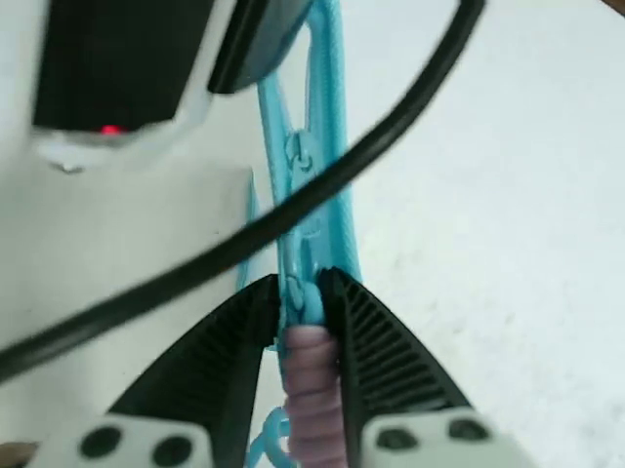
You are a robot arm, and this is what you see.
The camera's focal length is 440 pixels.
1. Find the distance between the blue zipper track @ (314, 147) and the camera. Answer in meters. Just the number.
0.137
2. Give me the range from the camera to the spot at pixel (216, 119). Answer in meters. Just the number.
0.301
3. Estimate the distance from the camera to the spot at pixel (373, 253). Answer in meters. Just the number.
0.295
